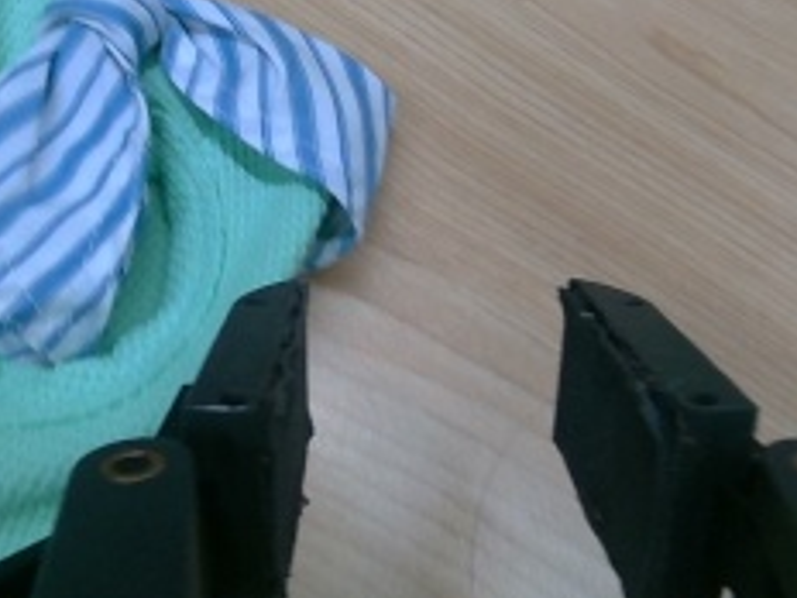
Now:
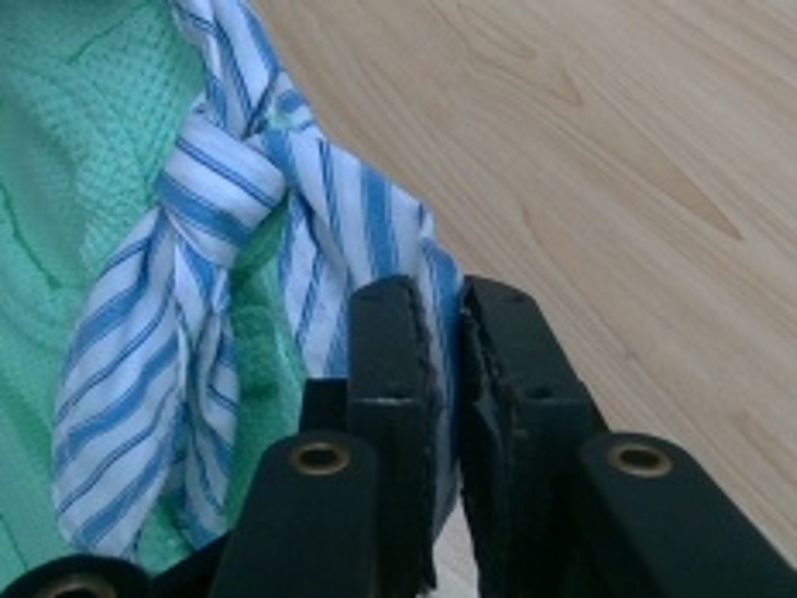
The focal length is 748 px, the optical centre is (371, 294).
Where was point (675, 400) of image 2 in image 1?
[580, 31]
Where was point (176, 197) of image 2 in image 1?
moved
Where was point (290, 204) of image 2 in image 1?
moved
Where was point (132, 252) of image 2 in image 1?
moved
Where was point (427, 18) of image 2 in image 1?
out of view
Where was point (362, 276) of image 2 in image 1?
moved
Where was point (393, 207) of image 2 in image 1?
moved
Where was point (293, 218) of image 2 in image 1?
moved
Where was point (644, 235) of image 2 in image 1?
out of view
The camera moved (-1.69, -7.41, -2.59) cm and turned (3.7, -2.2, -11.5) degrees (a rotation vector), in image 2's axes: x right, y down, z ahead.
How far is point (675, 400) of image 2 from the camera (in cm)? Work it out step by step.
Same point in image 1: (580, 31)
Lens distortion: small
With the camera's turn undone = (580, 31) rotated by (-3.7, 2.2, 11.5) degrees = (650, 130)
Parallax in y = 130 - 400 = -270 px
Pixels from centre = 130 - 294 = -164 px
Depth = (focal length · move down - pixels from centre · move ahead) / parallax = (748 · (-7.41) - (-164) · (-2.59)) / (-270) = (-5542.68 - 424.76) / (-270) = -5967.44 / (-270) = 22.1 cm
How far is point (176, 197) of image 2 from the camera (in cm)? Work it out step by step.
Same point in image 1: it moved, so can't triangulate
Depth by eye ≈ 10.1 cm
